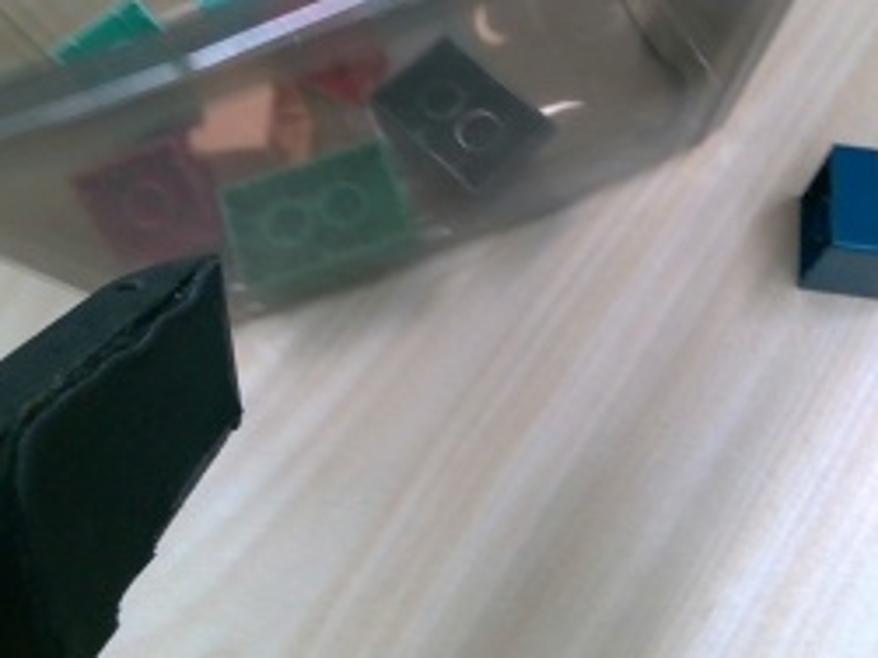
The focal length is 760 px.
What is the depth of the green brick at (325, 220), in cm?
18.0
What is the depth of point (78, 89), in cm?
10.6
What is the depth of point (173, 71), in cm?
10.7
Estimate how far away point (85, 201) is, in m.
0.139
